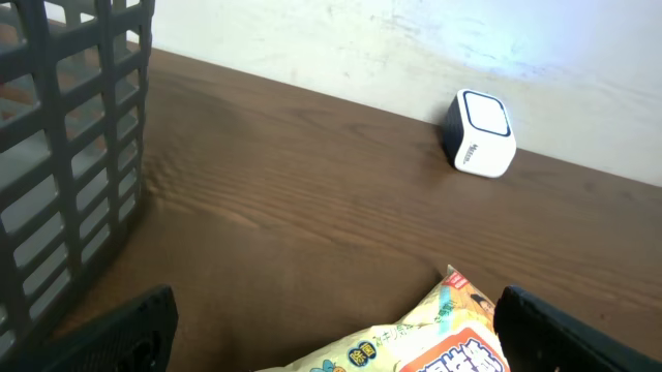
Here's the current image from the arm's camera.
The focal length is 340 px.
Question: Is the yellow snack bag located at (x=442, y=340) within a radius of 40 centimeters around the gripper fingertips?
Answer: Yes.

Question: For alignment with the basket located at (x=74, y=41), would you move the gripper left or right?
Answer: Left, judging by the image.

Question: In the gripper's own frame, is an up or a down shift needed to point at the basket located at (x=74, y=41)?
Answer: Move up.

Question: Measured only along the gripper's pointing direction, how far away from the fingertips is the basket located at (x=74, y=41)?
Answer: Approximately 0.066 meters.

